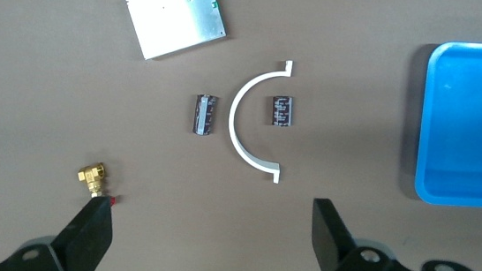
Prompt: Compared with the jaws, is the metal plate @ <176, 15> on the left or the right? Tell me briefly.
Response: From what I can see, left.

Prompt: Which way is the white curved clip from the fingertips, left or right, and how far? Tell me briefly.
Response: 6.7cm to the right or so.

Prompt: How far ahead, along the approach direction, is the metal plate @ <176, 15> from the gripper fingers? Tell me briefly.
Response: 36.7cm ahead.

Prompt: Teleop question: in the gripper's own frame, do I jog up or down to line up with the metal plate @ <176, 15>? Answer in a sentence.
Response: You'd move up.

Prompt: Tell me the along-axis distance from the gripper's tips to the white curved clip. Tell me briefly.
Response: About 38.4cm along the axis.

